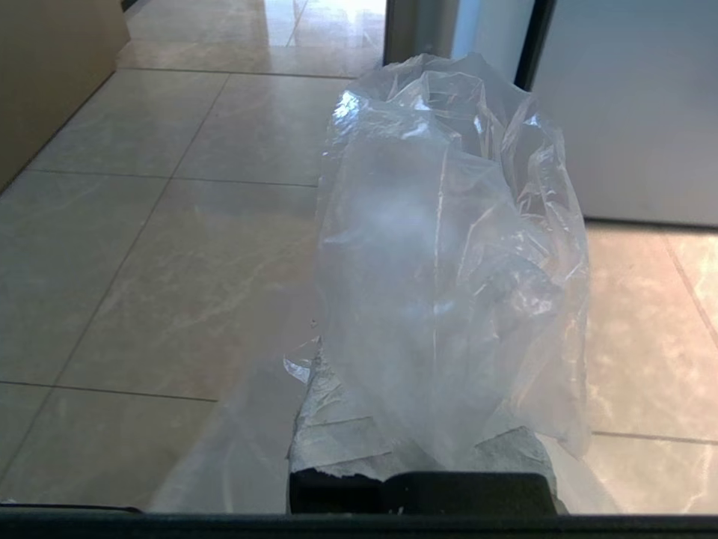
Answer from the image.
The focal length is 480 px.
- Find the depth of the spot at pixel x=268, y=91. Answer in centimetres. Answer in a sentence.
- From the viewpoint of this photo, the spot at pixel x=268, y=91 is 157.7 centimetres away.
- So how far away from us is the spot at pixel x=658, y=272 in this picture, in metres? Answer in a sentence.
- Looking through the camera, the spot at pixel x=658, y=272 is about 1.050 metres away.
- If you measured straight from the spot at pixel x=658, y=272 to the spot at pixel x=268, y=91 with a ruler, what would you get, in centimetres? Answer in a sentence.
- The spot at pixel x=268, y=91 lies at a distance from the spot at pixel x=658, y=272 of about 123.4 centimetres.
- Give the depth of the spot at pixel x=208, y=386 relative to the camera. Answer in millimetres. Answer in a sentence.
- The spot at pixel x=208, y=386 has a depth from the camera of 828 millimetres.
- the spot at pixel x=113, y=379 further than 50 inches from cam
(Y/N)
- N
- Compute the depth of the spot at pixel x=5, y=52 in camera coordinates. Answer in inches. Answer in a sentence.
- The camera sees the spot at pixel x=5, y=52 at a depth of 45.7 inches.
